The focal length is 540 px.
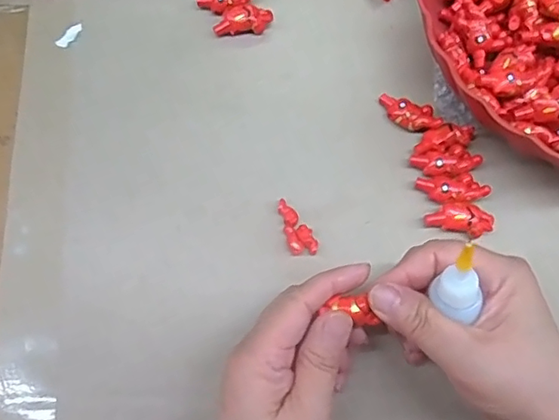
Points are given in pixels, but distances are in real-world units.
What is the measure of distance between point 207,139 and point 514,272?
0.657ft

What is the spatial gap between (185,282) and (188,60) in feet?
0.510

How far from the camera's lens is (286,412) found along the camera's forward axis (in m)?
0.238

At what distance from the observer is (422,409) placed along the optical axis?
0.296 metres

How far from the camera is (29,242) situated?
32.1 centimetres

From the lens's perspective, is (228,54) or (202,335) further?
(228,54)

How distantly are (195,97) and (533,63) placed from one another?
0.707 ft

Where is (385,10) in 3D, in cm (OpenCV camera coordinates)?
(7.7, -14.5, 39.2)

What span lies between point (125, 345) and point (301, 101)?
188mm

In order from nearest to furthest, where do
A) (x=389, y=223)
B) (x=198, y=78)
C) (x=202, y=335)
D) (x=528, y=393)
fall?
(x=528, y=393) → (x=202, y=335) → (x=389, y=223) → (x=198, y=78)

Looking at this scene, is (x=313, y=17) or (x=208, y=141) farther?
(x=313, y=17)

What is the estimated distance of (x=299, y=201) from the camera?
0.340 m

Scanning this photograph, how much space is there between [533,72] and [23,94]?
327 mm

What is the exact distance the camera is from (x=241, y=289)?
1.023 ft

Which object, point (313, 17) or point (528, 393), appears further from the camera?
point (313, 17)

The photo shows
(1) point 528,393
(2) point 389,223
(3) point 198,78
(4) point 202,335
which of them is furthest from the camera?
(3) point 198,78

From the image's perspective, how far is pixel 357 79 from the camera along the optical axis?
36.9 cm

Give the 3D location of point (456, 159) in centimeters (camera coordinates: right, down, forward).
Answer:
(11.1, -3.1, 33.7)

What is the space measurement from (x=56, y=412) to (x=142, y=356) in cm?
5.2

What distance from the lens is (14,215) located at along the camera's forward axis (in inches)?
12.89

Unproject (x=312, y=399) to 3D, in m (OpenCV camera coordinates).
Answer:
(0.015, 0.085, 0.243)

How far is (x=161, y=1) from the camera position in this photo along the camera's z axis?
0.385m

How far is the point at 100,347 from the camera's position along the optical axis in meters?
0.299
